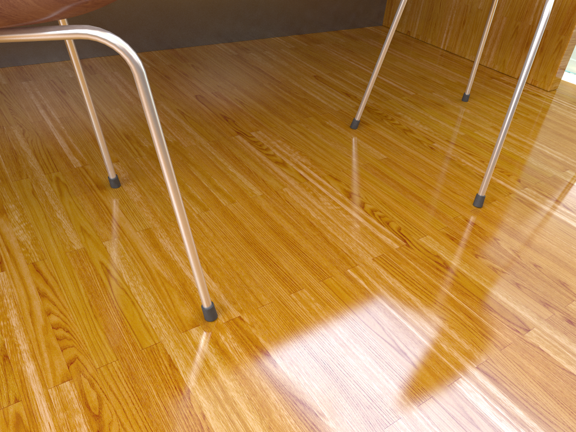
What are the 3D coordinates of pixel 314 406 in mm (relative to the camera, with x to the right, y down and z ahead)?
(30, 215, 565)

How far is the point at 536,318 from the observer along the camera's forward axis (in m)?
0.71

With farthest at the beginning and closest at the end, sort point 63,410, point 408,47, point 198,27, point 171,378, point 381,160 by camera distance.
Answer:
point 408,47 > point 198,27 > point 381,160 > point 171,378 > point 63,410

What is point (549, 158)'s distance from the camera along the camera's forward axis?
3.71ft

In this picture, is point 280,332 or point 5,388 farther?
point 280,332

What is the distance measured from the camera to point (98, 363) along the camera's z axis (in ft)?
1.92

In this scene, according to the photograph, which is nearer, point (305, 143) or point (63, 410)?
point (63, 410)

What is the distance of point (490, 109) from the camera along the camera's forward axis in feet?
4.41

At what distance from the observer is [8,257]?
0.72 m

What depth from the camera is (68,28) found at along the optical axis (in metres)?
0.43

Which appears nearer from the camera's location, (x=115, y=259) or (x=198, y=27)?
(x=115, y=259)

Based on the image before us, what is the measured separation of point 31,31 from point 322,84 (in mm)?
1022

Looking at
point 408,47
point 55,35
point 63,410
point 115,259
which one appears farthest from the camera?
point 408,47

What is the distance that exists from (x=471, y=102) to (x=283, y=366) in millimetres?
1049

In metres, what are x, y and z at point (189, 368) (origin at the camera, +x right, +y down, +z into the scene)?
(-0.12, 0.18, 0.59)

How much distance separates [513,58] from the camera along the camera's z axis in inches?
61.3

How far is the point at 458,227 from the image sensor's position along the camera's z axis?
34.6 inches

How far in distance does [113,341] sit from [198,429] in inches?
6.4

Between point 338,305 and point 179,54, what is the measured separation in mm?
1063

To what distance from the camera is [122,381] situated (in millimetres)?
569

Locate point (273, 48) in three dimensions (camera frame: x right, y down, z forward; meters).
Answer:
(-0.05, -0.54, 1.61)

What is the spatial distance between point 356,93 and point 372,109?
11 cm

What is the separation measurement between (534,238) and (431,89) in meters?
0.68
